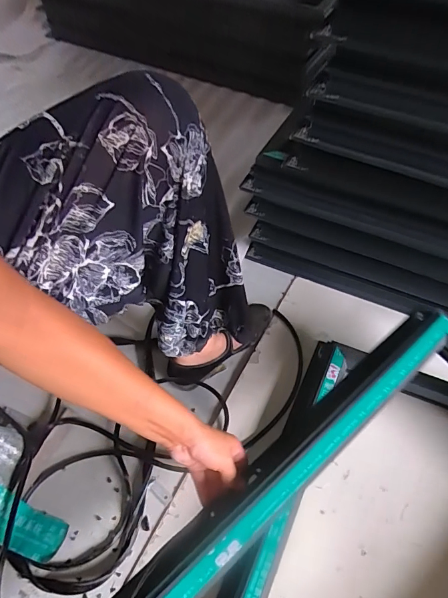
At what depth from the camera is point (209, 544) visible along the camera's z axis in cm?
40.7

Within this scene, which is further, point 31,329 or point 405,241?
point 405,241

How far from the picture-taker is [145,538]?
1.924ft

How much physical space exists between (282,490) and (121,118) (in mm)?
422

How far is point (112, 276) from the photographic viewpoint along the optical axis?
43.8 centimetres

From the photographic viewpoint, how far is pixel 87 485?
0.645m

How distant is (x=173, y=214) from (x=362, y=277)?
0.529 meters

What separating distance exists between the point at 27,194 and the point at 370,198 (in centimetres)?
52.6

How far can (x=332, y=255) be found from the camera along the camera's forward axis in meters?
0.807

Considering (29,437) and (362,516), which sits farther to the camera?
(29,437)

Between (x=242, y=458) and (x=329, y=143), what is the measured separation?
49.7cm

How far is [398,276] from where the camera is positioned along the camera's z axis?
0.765m

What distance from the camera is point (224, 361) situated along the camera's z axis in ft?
2.454

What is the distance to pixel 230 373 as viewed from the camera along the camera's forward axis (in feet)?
2.484

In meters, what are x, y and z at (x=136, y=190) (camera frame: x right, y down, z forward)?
(-0.081, -0.097, 0.388)

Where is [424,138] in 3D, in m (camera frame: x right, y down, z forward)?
(0.284, -0.218, 0.561)

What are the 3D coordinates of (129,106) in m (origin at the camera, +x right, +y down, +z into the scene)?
(-0.079, -0.160, 0.364)

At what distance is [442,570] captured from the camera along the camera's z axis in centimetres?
51.7

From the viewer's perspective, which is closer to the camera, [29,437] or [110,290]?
[110,290]

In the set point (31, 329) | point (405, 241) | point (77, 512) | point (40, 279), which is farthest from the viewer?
point (405, 241)

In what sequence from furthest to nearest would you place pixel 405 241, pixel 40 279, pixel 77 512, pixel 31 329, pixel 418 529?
pixel 405 241 > pixel 77 512 > pixel 418 529 > pixel 40 279 > pixel 31 329

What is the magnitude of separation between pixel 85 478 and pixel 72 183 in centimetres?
51.8

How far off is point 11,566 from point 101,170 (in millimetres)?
609
